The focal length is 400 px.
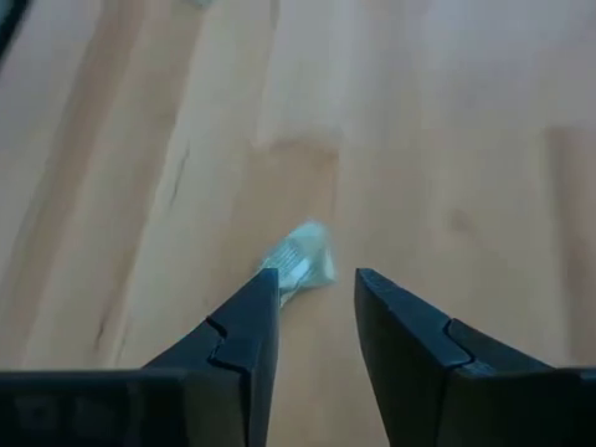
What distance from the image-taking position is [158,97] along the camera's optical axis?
8.83 inches

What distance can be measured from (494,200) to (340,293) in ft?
0.24

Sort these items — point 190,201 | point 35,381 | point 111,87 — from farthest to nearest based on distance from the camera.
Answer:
point 111,87 → point 190,201 → point 35,381

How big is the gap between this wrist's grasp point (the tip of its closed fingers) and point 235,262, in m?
0.08

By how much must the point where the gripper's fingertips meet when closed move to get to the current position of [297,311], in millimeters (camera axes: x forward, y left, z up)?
(55, 8, -18)

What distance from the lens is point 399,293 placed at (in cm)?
9.0

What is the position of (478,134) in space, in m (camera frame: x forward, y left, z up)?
(0.180, -0.080, 0.039)

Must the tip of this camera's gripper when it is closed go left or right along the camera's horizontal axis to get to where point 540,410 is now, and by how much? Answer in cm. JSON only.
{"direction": "right", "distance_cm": 1.9}

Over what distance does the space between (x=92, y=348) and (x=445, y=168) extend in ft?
0.57

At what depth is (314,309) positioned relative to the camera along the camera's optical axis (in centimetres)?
16.3

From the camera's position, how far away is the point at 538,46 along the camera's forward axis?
19.3 centimetres

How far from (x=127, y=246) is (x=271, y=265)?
7.6cm

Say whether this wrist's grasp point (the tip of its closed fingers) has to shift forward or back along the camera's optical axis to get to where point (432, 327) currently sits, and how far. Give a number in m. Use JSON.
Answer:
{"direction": "back", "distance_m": 0.036}

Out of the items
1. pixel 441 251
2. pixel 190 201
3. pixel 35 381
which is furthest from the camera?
pixel 190 201

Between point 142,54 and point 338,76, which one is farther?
point 142,54

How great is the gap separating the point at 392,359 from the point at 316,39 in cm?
18.9

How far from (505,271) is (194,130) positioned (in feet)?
0.52

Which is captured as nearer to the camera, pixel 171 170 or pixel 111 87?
pixel 171 170

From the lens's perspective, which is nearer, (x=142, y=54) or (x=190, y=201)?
(x=190, y=201)

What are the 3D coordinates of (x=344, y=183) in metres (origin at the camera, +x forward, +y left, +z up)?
(0.183, -0.021, 0.018)

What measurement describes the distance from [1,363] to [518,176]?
9.48 inches

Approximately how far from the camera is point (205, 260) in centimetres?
18.0

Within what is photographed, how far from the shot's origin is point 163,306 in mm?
175

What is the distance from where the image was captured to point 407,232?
0.554ft

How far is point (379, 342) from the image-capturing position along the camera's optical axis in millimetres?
88

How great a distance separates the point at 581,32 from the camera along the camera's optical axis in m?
0.19

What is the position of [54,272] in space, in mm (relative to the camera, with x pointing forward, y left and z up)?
(192, 119, -24)
